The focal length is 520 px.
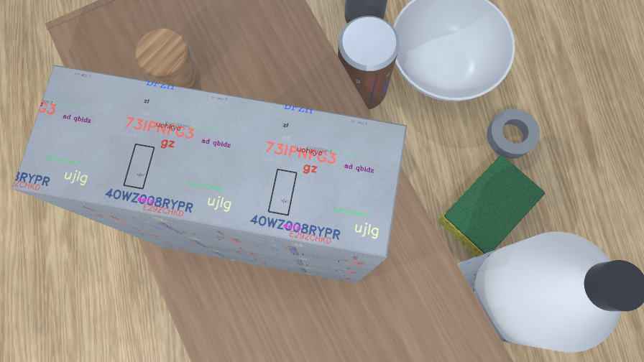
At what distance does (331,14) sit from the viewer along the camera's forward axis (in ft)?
2.301

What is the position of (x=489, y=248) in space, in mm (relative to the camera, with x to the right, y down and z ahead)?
(189, 77, 584)

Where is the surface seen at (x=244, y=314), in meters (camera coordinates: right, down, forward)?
(-0.062, 0.108, 0.418)

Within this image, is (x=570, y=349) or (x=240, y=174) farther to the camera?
(x=570, y=349)

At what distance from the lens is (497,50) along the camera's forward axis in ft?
2.154

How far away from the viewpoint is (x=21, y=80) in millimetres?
679

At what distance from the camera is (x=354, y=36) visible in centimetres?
55.8

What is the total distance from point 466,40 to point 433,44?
4.4cm

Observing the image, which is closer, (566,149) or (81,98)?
(81,98)

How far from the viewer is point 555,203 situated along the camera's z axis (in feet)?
2.088

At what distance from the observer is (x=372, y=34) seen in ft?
1.831

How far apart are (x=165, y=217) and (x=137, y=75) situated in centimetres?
28.7

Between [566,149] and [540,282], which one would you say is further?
[566,149]

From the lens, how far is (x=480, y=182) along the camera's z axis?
1.977 feet

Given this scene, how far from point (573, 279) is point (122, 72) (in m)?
0.404

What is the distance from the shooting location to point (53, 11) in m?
0.704

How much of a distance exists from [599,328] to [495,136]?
331 millimetres
